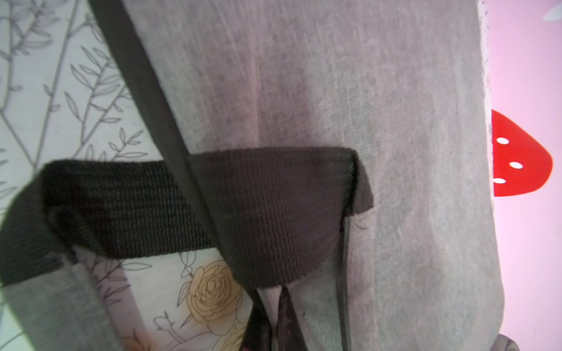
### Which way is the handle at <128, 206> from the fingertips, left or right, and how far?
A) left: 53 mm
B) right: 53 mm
A

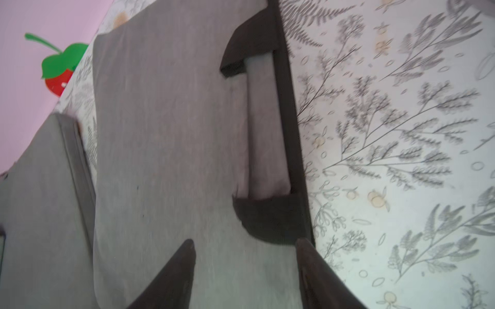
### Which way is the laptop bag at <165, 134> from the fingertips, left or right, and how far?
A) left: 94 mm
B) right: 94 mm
A

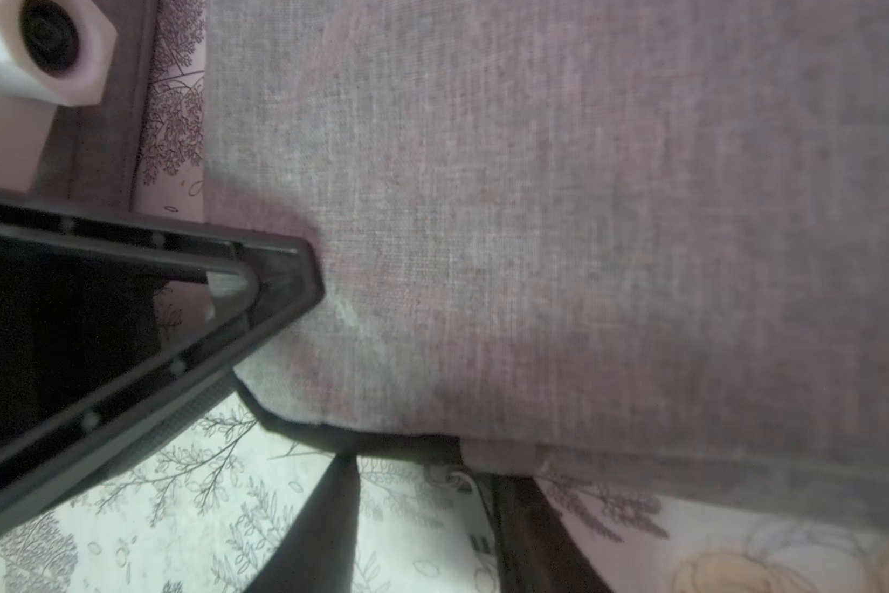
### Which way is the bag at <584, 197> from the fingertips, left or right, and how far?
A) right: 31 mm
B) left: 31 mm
A

